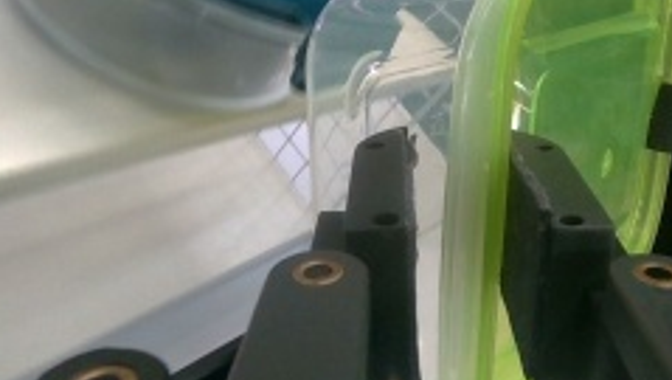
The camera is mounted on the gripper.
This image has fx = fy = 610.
> Seen from the camera, which is farther off, pixel (x=116, y=302) or pixel (x=386, y=378)?
[A] pixel (x=116, y=302)
[B] pixel (x=386, y=378)
[A] pixel (x=116, y=302)
> More than 51 centimetres between the camera and pixel (x=60, y=277)?
[A] Yes
[B] No
[B] No
> Estimate the true distance between pixel (x=60, y=277) and pixel (x=350, y=68).
[A] 41.3 centimetres
[B] 18.9 centimetres
[C] 28.0 centimetres
[C] 28.0 centimetres
> Quick one: depth of pixel (x=350, y=68)?
[A] 22.9 centimetres
[B] 16.1 centimetres
[B] 16.1 centimetres
> distance pixel (x=116, y=302) and pixel (x=591, y=243)
[A] 35.1 centimetres
[B] 24.8 centimetres
[C] 17.6 centimetres
[D] 49.5 centimetres
[A] 35.1 centimetres
> Please give distance of pixel (x=670, y=91) from pixel (x=226, y=184).
[A] 34.8 centimetres
[B] 101.1 centimetres
[C] 59.3 centimetres
[D] 172.2 centimetres
[A] 34.8 centimetres
